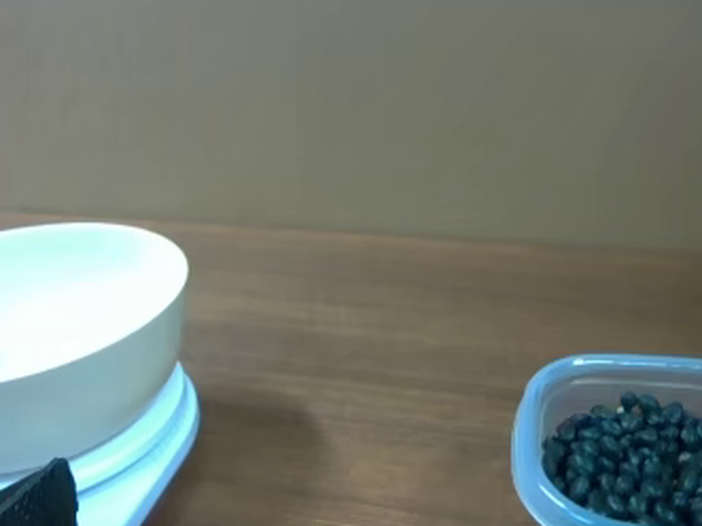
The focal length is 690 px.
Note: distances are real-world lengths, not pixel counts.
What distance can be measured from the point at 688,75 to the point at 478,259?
22.6 centimetres

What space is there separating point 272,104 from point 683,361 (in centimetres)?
43.3

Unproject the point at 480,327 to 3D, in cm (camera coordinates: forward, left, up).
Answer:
(48.9, -9.4, -4.6)

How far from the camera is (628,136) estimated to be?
55.7 centimetres

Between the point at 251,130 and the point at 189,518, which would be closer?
the point at 189,518

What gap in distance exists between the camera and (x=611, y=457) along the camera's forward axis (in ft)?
0.918

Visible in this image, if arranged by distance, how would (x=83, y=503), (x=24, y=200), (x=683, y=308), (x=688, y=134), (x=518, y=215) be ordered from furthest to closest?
(x=24, y=200)
(x=518, y=215)
(x=688, y=134)
(x=683, y=308)
(x=83, y=503)

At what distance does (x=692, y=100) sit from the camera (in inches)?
20.95

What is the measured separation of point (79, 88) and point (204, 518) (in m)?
0.477

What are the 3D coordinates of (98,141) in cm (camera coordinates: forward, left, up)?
(69.2, 24.4, 11.9)

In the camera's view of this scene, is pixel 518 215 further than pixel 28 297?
Yes

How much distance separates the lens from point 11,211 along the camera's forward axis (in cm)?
75.1

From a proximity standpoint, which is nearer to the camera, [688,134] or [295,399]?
[295,399]

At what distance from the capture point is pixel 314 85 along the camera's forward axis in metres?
0.612

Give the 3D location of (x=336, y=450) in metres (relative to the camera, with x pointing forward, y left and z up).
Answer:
(0.382, 0.007, -0.103)

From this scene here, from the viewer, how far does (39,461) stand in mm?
313

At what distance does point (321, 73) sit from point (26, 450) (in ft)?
1.325

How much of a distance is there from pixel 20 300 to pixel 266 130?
28.9 cm

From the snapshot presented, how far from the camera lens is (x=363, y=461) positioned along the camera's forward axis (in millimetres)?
373

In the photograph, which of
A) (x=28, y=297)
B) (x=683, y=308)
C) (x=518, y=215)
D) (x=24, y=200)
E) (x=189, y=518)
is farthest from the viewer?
(x=24, y=200)

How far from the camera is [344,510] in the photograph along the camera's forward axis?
1.124 ft

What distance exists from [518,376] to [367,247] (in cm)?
23.0

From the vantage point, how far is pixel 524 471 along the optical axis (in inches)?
10.17
